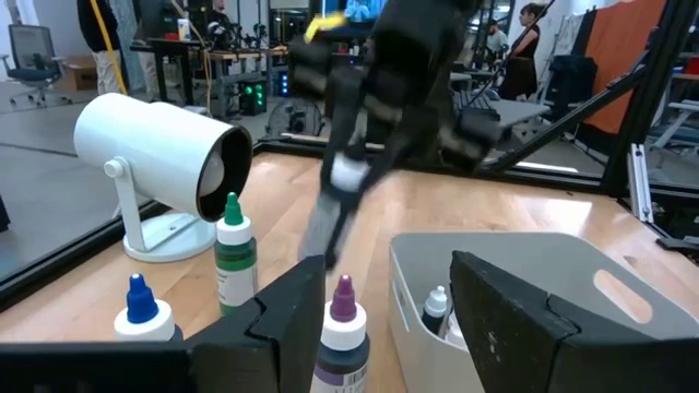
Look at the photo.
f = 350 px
the bottles at pixel (233, 257) camera range - 283 millimeters
viewer distance to the spot at pixel (406, 151) - 262 millimeters
est. distance the spot at pixel (415, 354) to the bottles at pixel (233, 257) - 157 millimeters
the spot at pixel (332, 202) depth from viewpoint - 260 millimeters
camera depth of the spot at pixel (414, 251) - 333 millimeters
line length the spot at pixel (83, 141) to the spot at pixel (68, 25) - 4772 millimeters
